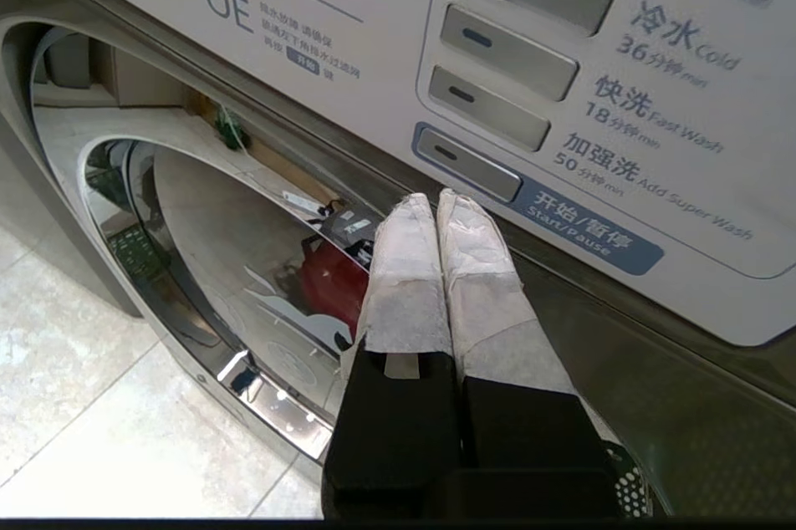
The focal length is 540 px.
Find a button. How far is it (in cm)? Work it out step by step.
Position in the image: (542, 68)
Endpoints: (444, 24), (569, 83)
Apparent size = sqrt((569 - 444)**2 + (83 - 24)**2) = 138 px
Physical size ~ 2.6 cm
Depth = focal length * physical size / apparent size = 540 * 2.6 / 138 = 10.2 cm
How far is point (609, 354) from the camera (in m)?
0.141
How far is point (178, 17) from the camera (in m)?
0.148
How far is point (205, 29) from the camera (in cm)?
14.4
